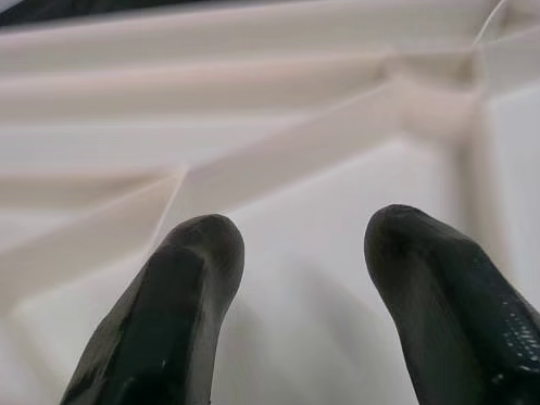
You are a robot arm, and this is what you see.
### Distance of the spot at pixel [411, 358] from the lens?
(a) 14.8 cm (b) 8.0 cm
(b) 8.0 cm

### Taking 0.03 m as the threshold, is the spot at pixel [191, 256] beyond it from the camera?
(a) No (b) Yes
(b) Yes

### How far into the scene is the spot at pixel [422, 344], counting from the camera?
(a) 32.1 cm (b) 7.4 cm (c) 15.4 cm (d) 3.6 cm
(b) 7.4 cm

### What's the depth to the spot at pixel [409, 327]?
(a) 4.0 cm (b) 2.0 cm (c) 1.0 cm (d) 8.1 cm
(d) 8.1 cm

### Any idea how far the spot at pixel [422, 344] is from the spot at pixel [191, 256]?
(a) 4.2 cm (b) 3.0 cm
(a) 4.2 cm

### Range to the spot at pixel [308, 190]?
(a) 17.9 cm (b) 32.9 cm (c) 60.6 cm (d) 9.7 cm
(a) 17.9 cm

